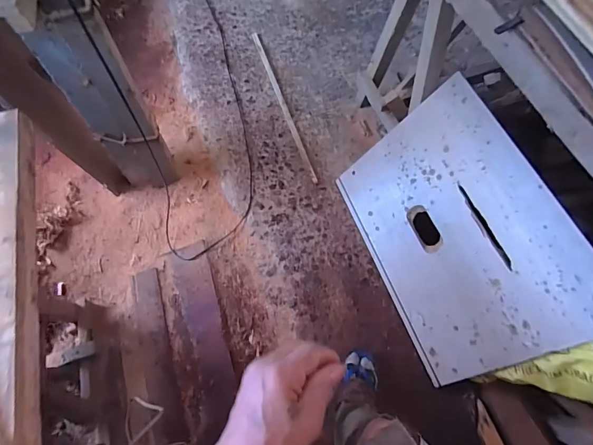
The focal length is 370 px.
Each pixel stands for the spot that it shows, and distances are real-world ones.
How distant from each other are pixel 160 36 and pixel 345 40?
107.6 centimetres

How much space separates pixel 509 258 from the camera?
1020 mm

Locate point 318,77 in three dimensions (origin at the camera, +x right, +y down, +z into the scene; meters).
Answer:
(0.106, -0.700, 1.768)

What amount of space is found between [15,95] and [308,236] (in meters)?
1.045

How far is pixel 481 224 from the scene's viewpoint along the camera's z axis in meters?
1.079

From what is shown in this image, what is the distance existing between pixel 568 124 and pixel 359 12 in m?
1.578

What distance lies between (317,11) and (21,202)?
1876 mm

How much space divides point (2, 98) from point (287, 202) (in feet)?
3.102

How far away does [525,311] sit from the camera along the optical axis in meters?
0.991

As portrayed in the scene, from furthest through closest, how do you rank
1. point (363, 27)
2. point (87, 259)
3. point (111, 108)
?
point (363, 27)
point (87, 259)
point (111, 108)

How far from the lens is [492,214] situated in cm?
105.7

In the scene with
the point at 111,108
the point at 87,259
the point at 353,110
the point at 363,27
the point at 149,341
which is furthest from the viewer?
the point at 363,27

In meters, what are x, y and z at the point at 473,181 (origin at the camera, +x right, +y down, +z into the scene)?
(0.531, -0.124, 1.096)

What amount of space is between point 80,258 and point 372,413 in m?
1.258

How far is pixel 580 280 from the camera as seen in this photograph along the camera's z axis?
35.40 inches

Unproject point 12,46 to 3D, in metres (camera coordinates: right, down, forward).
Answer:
(-0.828, -0.515, 1.067)

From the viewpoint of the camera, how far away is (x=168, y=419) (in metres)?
1.217

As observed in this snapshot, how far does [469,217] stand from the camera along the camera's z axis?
1.102 metres

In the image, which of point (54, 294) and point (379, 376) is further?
point (54, 294)

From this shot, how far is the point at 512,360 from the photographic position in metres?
1.019

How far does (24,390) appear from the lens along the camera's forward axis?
50.0cm

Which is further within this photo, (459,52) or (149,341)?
(459,52)

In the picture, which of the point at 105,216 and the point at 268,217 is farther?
the point at 105,216
